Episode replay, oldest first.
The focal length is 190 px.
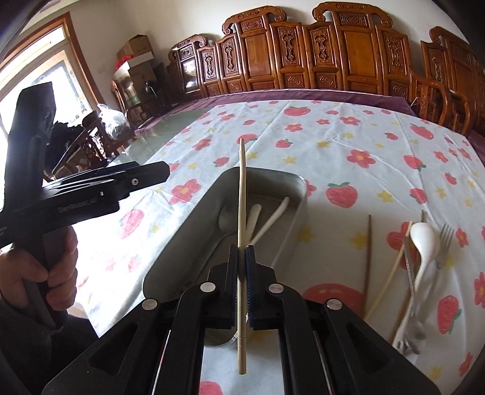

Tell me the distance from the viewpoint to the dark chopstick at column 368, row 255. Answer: Somewhere near 176 millimetres.
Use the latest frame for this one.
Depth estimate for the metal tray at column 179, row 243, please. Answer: 212 millimetres from the camera.
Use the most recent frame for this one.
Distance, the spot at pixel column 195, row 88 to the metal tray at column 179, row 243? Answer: That's roughly 1699 millimetres.
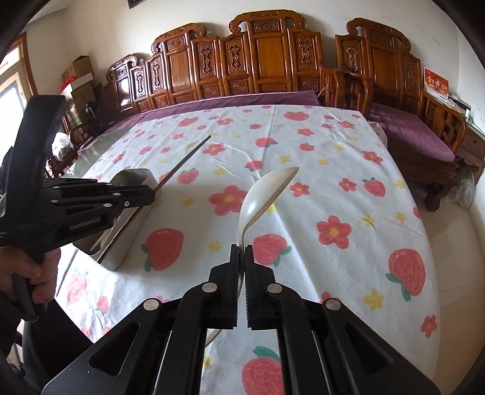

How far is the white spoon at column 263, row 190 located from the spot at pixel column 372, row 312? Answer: That's roughly 205 millimetres.
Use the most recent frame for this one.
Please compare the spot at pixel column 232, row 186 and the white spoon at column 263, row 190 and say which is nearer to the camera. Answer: It looks like the white spoon at column 263, row 190 is nearer.
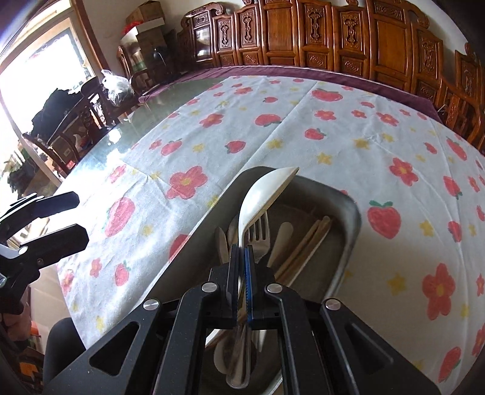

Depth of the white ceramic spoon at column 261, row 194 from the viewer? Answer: It's about 136 millimetres away.
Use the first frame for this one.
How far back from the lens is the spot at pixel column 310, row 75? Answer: Depth: 927 millimetres.
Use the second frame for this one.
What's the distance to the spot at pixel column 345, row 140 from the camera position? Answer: The spot at pixel column 345, row 140 sits about 403 millimetres away.
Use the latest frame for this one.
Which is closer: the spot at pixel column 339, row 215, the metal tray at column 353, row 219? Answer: The metal tray at column 353, row 219, by the look of it.
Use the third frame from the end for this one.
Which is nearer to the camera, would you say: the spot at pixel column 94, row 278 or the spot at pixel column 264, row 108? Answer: I'd say the spot at pixel column 94, row 278.
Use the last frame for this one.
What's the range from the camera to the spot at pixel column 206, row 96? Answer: About 498 millimetres.
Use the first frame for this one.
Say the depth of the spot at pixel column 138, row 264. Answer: The spot at pixel column 138, row 264 sits about 259 millimetres away.
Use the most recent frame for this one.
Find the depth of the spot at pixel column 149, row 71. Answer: It's roughly 1184 millimetres from the lens.
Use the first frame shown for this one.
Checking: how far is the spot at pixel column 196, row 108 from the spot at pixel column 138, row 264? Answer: roughly 1283 millimetres
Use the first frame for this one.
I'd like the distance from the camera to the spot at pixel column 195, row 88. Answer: Its depth is about 1444 millimetres.
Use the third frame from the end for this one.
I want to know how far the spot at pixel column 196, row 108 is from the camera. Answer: The spot at pixel column 196, row 108 sits about 1234 millimetres away.
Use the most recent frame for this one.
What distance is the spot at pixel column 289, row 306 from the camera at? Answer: The depth is 67 millimetres.
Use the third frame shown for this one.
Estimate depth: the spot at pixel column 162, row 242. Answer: Looks like 222 millimetres.
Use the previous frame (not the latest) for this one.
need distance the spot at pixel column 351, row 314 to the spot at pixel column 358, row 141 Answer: 470 millimetres
